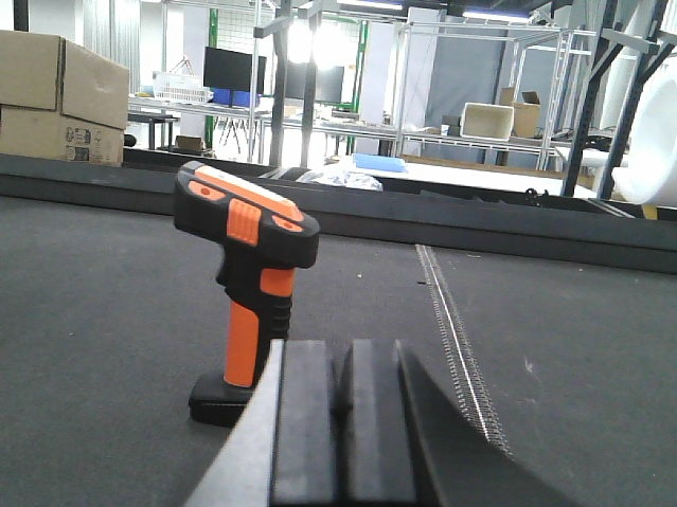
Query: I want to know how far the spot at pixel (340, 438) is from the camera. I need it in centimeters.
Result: 8.7
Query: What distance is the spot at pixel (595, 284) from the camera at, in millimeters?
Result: 790
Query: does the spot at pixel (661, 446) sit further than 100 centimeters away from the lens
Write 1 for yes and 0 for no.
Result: 0
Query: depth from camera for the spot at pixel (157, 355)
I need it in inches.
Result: 18.4
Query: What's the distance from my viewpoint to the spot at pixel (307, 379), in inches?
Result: 3.9
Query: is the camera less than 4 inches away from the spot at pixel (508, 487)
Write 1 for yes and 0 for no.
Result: 1
